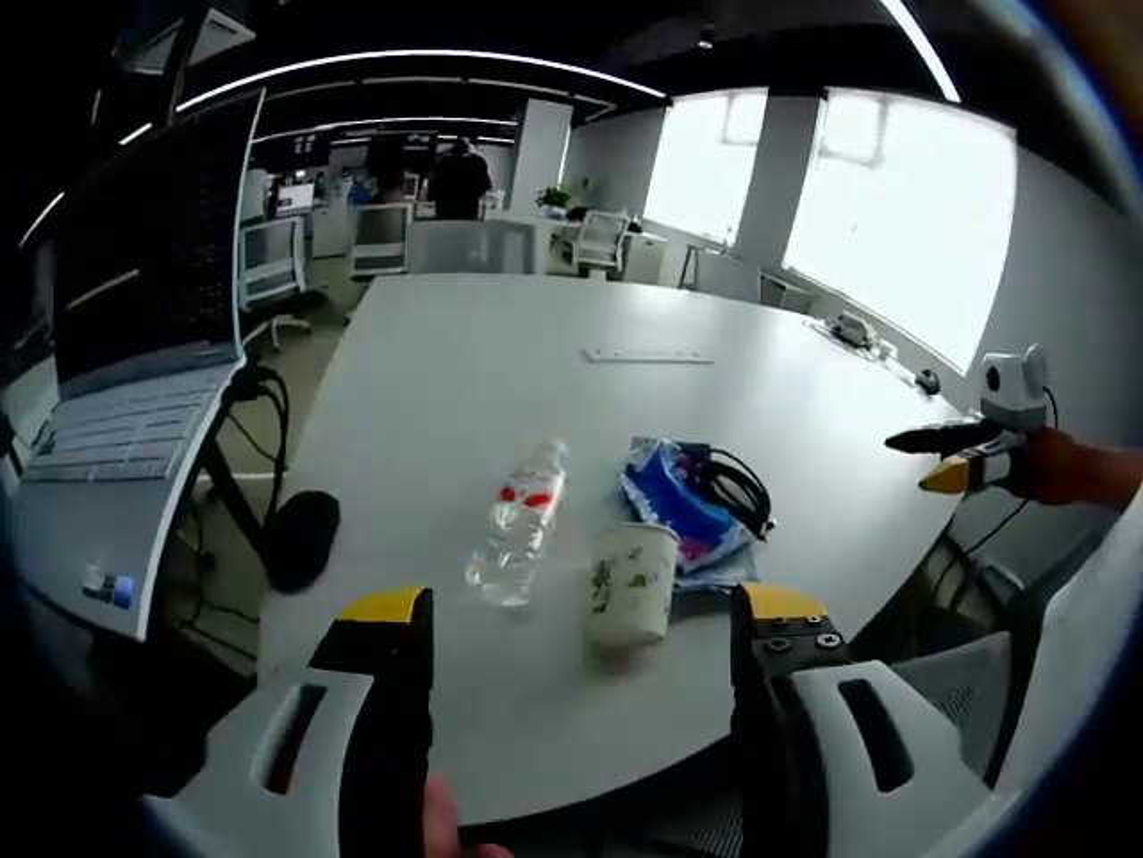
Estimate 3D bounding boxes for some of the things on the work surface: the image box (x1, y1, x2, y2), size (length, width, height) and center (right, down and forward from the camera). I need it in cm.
1. floral paper cup: [588, 524, 679, 649], [7.9, 5.8, 6.6], [4.0, 12.2, 25.4] cm
2. clear plastic bottle: [466, 438, 566, 606], [14.0, 5.4, 5.5], [-3.8, 7.3, 31.2] cm

